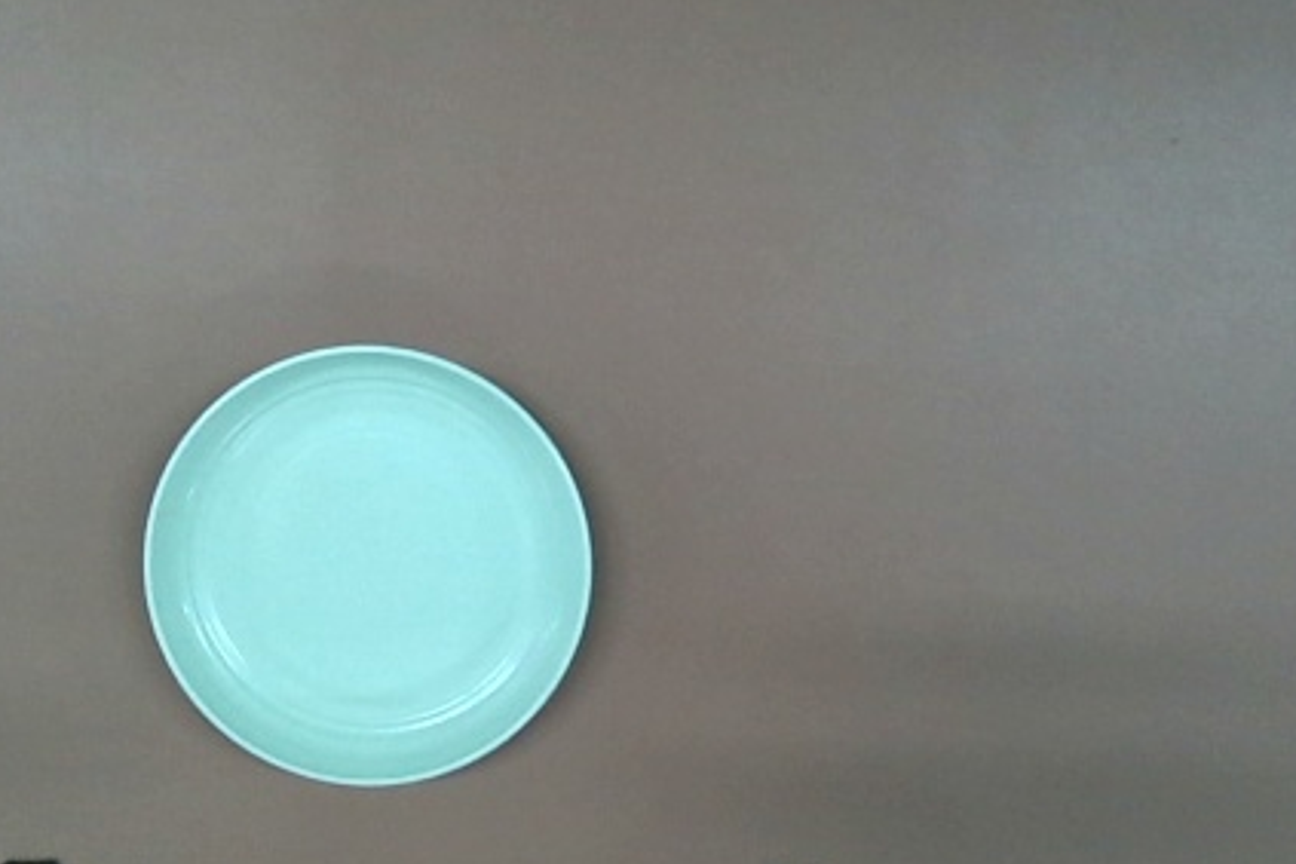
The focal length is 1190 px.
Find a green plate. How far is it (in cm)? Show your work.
Location: (369, 543)
Opposite edges: (145, 565), (589, 565)
Size in the image = 589 - 145 = 444 px
Real size ≈ 19.8 cm
Depth = focal length × real size / size in the image = 1190 × 19.8 / 444 = 53.1 cm
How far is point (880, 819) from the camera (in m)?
0.561
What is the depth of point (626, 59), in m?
0.528
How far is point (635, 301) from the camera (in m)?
0.539
